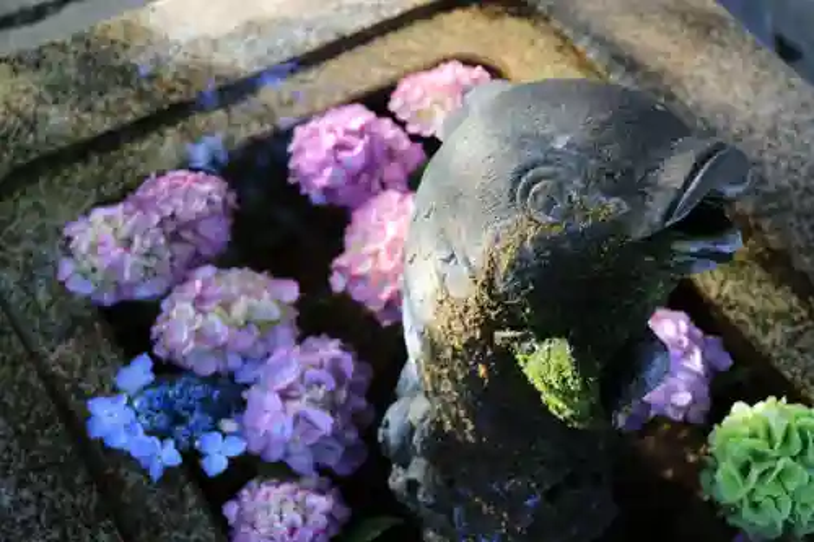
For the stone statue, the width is 0.7 feet.
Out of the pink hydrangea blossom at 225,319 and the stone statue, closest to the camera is the stone statue.
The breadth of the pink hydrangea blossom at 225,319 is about 0.5 feet.
